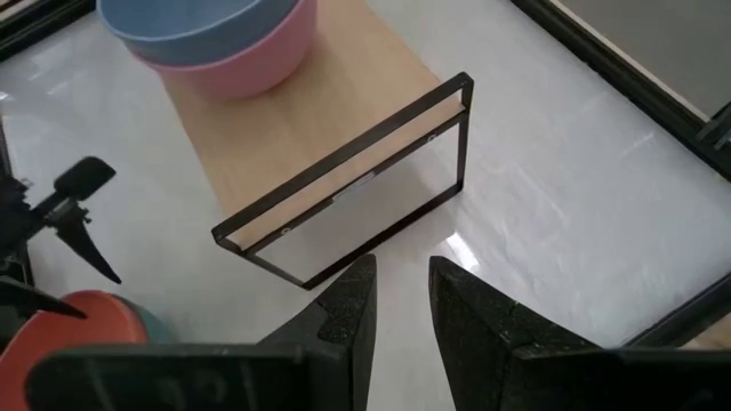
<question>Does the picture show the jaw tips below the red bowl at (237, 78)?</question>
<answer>yes</answer>
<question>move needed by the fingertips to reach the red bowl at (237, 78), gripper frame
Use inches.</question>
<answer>4 left / 2 up / 7 forward</answer>
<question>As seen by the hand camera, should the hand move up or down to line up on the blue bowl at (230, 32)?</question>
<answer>up</answer>
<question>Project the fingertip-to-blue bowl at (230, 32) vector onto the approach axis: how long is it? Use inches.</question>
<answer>6</answer>
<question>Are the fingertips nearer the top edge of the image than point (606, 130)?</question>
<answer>no</answer>
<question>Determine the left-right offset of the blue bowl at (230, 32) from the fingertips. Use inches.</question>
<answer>4 left</answer>
